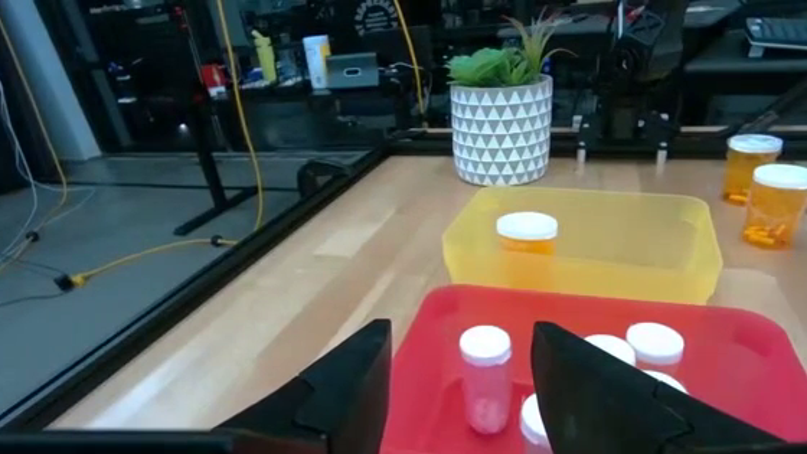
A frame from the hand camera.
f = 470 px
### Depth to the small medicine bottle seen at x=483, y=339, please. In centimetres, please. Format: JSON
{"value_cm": 24.7}

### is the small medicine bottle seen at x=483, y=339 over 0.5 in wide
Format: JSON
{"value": true}

